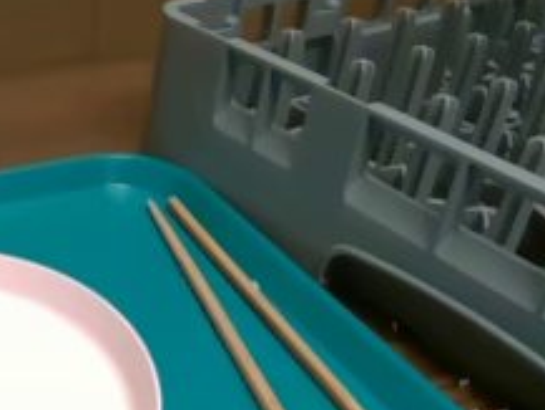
Point column 282, row 127 — depth? Tell me briefly.
Roughly 447 mm.
Does point column 398, row 164 lie beyond 200 mm of the camera? Reply YES or NO.
YES
Depth to point column 154, row 350, please. Tell me briefly.
Approximately 366 mm.
What distance is there between point column 282, row 127 and point column 167, row 383? Tell me briefly.
~160 mm
